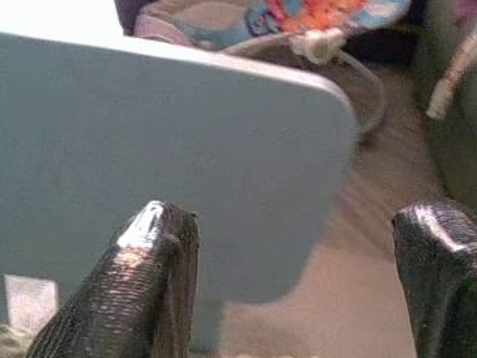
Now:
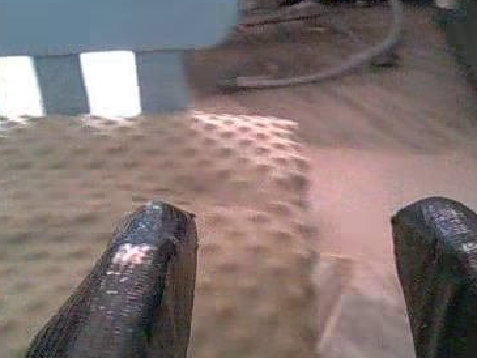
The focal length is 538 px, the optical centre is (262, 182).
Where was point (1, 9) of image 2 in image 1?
[30, 238]
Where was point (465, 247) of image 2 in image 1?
on the gripper
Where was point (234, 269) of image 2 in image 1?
out of view
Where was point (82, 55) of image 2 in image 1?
hidden
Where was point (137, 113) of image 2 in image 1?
hidden
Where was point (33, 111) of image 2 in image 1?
hidden
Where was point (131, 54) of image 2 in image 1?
hidden
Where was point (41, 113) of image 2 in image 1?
hidden
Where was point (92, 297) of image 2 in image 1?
on the gripper
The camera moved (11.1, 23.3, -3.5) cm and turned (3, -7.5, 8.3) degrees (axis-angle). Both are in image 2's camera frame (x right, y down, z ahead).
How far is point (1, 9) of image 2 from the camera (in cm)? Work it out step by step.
In image 1: (30, 238)
Lens distortion: small
With the camera's turn undone = (30, 238) rotated by (-3, 7.5, -8.3) degrees = (120, 290)
Disparity in y = 290 - 9 = 281 px
Pixels from centre = 290 - 182 = 108 px
Depth = (focal length * move down - pixels from centre * move ahead) / disparity = (538 * 23.3 - 108 * (-3.5)) / 281 = (12535.4 - (-378)) / 281 = 12913.4 / 281 = 46.0 cm
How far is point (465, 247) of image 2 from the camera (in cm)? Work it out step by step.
In image 1: it moves with the camera, so can't triangulate
Depth by eye: about 7.7 cm
